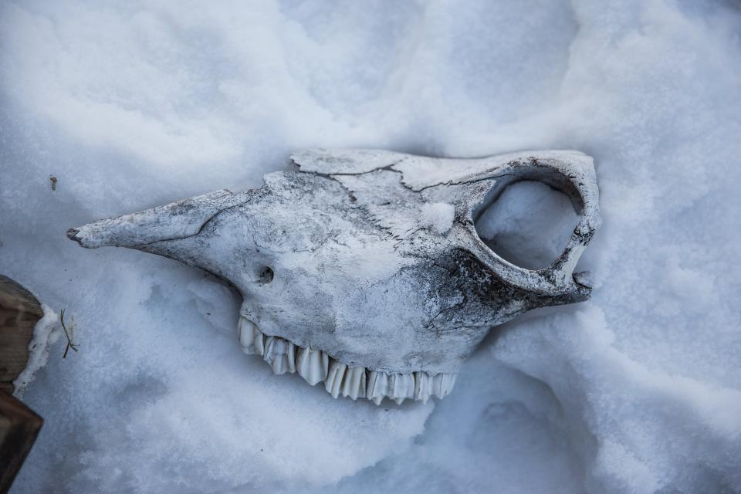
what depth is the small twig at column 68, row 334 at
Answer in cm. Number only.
38.5

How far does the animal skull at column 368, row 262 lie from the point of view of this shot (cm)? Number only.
35.4

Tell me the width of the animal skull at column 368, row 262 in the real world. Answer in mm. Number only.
116

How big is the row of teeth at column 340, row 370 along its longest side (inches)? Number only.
4.2

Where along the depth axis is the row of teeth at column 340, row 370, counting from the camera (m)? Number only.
0.381

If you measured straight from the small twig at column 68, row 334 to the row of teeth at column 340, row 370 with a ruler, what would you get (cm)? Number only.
13.8

